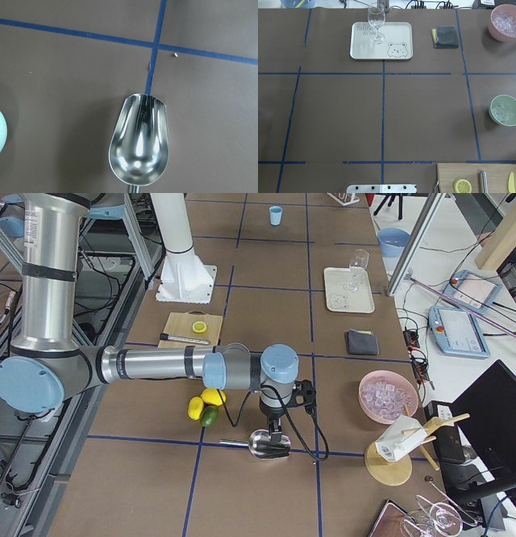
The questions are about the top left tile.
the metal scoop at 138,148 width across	95 mm
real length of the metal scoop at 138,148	149 mm
